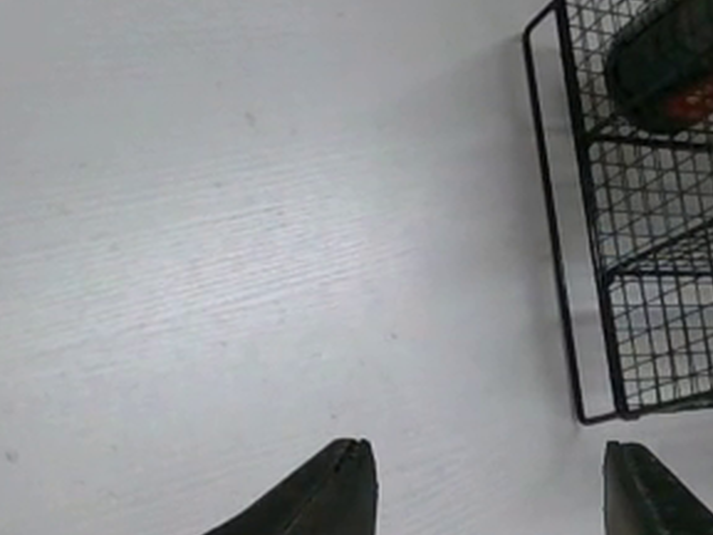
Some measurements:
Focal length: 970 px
Depth of point x=293, y=241 from the viewer, in cm? Answer in a sentence.
Answer: From where the picture was taken, point x=293, y=241 is about 46.8 centimeters away.
How far is point x=444, y=201 from where the picture was taken, in cm? Answer in a sentence.
Answer: The distance between the camera and point x=444, y=201 comes out to 50.2 centimeters.
Along the viewing direction, how far away is point x=513, y=169, in cm? Tell me briefly.
Answer: Point x=513, y=169 has a depth from the camera of 52.3 centimeters.
How far away from the viewer does point x=699, y=276 sit, in cm? Answer in a sentence.
Answer: The estimated depth of point x=699, y=276 from the camera is 53.7 centimeters.
Is distance camera to point x=508, y=33 smaller than 30 centimeters?
Answer: no
Tell me how far into the scene point x=399, y=308 sits, measured from the camera. Give it in cm. Tell me briefly.
Answer: The z-distance from the camera to point x=399, y=308 is 47.7 centimeters.
What's the distance from my viewpoint to point x=595, y=328, in cm? Tell me briefly.
Answer: Along the camera's viewing axis, point x=595, y=328 is 51.3 centimeters out.
